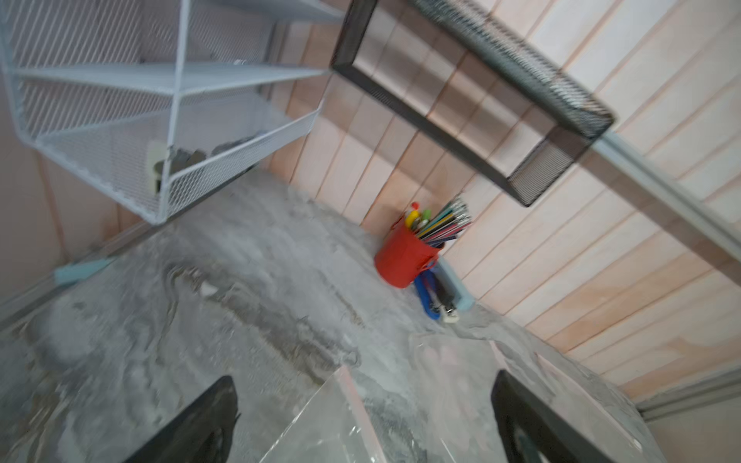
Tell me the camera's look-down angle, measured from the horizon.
About 34 deg

